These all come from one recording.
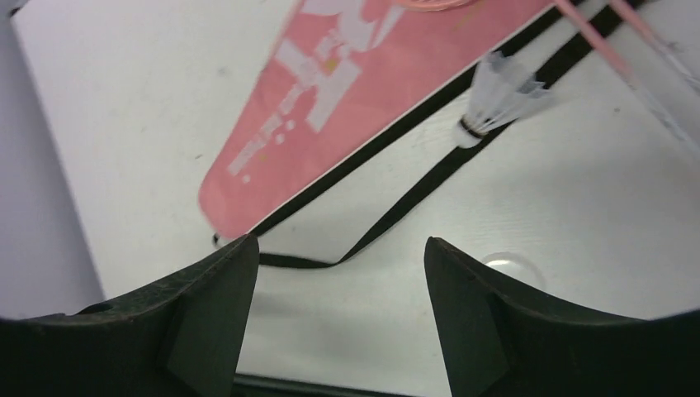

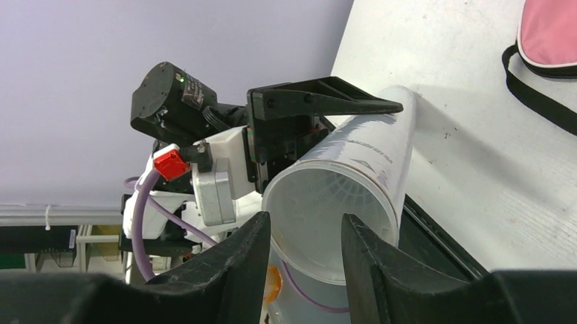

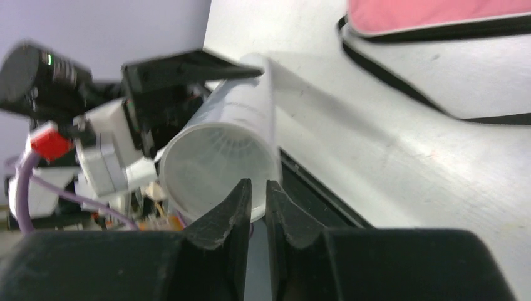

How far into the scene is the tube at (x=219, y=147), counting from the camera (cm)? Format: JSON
{"answer_cm": 20.0}
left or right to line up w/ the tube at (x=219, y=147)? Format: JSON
{"answer": "left"}
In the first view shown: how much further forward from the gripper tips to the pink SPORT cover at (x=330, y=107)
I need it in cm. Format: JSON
{"answer_cm": 23.7}
